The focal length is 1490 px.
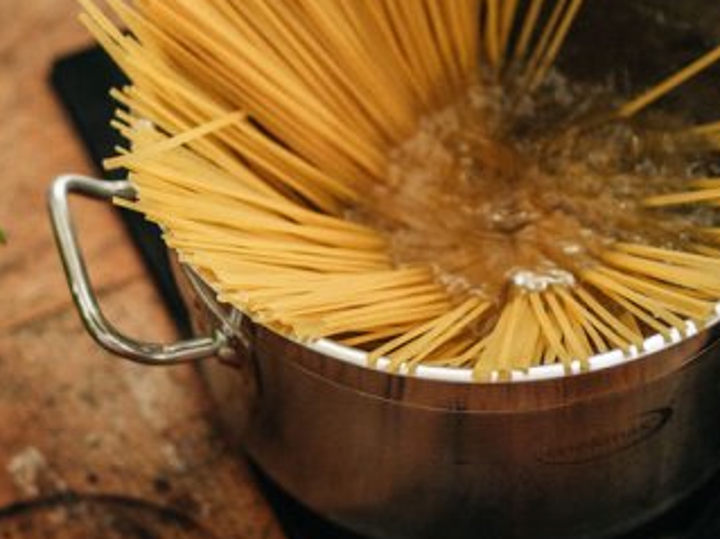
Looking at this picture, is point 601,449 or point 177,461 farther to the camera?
point 177,461

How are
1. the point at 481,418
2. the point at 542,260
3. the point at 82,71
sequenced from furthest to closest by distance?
the point at 82,71 → the point at 542,260 → the point at 481,418

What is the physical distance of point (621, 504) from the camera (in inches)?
26.6

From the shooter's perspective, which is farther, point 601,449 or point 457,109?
point 457,109

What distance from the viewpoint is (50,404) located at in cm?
79

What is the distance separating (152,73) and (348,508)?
0.22 m

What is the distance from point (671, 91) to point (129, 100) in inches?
12.2

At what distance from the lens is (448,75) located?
797 millimetres

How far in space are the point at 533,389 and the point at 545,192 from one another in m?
0.22

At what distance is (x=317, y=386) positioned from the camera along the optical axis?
0.61 m

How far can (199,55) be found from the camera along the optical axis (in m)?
0.69

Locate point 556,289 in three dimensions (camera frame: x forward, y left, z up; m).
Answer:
(0.67, -0.08, -0.01)

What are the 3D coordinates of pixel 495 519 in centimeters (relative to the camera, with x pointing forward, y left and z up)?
(66, -6, -11)

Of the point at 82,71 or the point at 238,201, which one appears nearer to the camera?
the point at 238,201

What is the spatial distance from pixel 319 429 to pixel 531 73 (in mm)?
267

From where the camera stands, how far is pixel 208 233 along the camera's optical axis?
2.04 feet

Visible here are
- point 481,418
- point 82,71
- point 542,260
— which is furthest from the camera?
point 82,71

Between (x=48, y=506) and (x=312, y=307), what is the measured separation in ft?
0.74

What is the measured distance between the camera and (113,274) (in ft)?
2.75

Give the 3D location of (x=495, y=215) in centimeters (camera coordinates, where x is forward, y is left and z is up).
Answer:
(76, -7, 3)

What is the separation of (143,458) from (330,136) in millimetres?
195

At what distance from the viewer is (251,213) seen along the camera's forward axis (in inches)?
26.1

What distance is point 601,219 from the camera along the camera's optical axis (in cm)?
75
